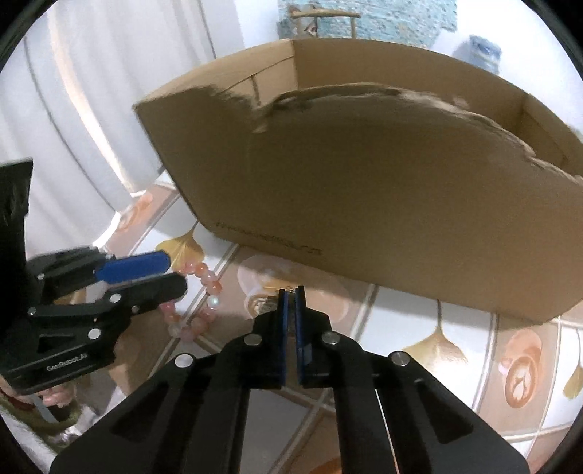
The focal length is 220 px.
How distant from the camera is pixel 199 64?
1049 mm

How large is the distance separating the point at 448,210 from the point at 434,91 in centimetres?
21.7

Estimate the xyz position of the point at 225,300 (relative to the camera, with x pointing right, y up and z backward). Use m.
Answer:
(-0.043, -0.040, -0.140)

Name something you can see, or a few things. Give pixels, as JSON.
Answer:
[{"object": "small gold ornament", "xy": [289, 289]}]

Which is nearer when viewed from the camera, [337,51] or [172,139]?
[172,139]

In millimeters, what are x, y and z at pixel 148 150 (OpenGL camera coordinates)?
(-790, 507, -996)

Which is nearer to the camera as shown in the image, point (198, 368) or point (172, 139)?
point (198, 368)

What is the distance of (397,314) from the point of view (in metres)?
0.12

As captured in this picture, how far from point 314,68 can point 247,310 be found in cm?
27.3

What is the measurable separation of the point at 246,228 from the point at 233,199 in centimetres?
2.5

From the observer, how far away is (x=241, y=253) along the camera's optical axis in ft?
0.53

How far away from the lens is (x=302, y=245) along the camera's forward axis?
0.13 metres

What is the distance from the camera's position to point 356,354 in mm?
69

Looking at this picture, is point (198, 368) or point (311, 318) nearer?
point (198, 368)

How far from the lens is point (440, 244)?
84 mm

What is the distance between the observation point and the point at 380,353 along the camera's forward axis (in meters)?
0.11

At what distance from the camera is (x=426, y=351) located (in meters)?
0.10

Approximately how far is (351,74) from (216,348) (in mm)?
299
